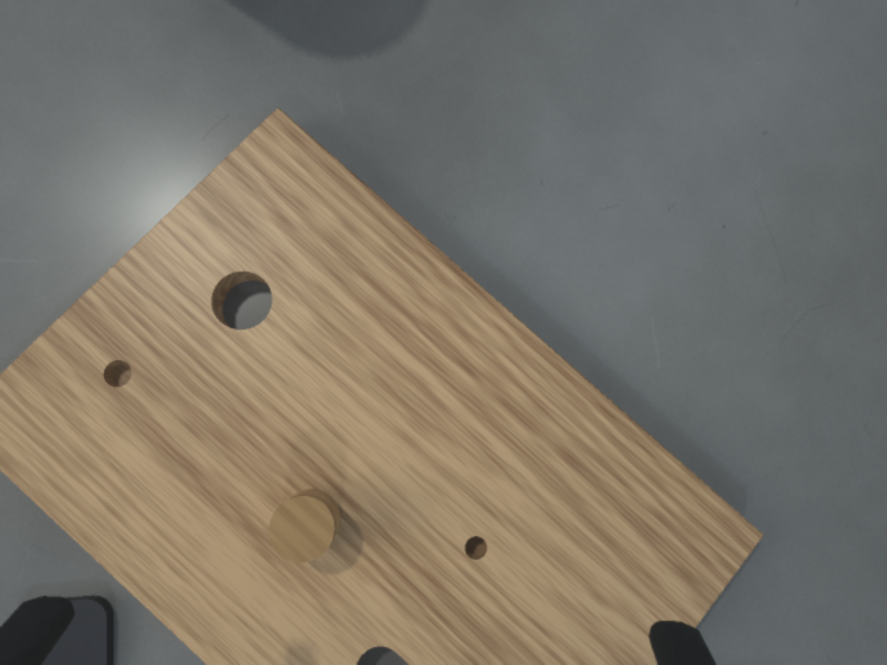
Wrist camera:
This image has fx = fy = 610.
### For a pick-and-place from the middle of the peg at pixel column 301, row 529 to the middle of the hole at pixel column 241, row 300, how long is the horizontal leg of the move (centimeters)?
5.6

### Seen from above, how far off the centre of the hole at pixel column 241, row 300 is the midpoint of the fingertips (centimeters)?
6.5

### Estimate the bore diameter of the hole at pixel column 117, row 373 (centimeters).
0.6

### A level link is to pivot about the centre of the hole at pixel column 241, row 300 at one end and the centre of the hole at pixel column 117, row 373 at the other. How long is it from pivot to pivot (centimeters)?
3.4

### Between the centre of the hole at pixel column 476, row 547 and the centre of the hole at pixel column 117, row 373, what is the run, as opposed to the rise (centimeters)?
9.5

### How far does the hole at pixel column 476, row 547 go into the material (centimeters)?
0.7

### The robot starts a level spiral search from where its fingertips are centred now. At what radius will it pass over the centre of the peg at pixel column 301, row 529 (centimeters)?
1.6

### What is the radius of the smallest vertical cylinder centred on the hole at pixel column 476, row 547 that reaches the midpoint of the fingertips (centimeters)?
2.4

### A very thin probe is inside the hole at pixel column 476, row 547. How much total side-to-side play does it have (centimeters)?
0.5

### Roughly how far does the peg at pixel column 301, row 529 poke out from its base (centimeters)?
1.4

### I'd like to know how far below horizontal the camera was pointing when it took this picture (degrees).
81

